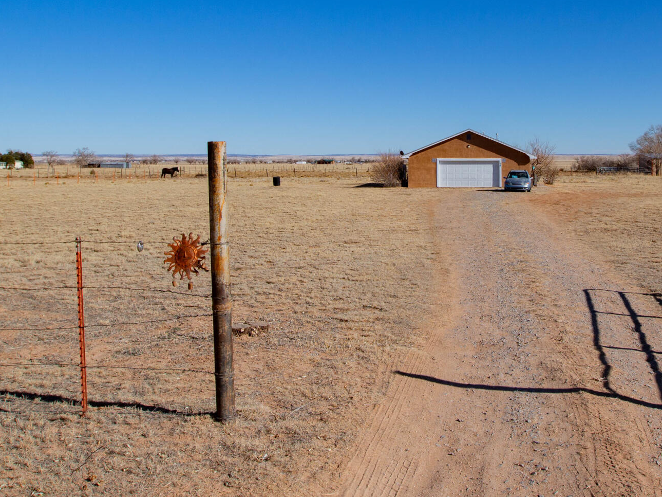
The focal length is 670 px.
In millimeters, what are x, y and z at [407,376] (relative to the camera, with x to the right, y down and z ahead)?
(844, 1311, 7282)

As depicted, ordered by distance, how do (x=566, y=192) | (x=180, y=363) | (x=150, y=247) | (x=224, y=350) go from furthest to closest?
1. (x=566, y=192)
2. (x=150, y=247)
3. (x=180, y=363)
4. (x=224, y=350)

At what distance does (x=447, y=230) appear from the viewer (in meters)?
22.1

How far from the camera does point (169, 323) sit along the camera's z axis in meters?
10.3

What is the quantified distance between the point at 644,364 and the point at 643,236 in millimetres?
13233

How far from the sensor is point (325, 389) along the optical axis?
6.98m

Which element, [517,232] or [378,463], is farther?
[517,232]

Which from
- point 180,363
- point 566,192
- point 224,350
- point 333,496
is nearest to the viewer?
point 333,496

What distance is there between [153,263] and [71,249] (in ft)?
13.1

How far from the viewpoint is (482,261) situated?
49.3ft

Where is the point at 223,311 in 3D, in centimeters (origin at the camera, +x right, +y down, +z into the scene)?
(-85, 49, 589)

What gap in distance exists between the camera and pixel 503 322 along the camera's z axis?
366 inches

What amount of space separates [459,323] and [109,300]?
19.7 feet

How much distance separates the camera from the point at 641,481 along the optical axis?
4.62 meters

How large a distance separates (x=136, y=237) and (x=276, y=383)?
15290 mm

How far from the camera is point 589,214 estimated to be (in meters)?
26.6

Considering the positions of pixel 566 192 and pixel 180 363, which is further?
pixel 566 192

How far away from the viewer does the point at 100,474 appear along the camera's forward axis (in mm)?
5332

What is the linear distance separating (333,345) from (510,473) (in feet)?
12.8

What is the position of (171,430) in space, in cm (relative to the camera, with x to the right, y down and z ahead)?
(-127, 146, 609)

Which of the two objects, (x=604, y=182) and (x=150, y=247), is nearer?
(x=150, y=247)

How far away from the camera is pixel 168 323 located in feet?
33.7

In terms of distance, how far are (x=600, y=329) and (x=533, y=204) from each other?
25.8m
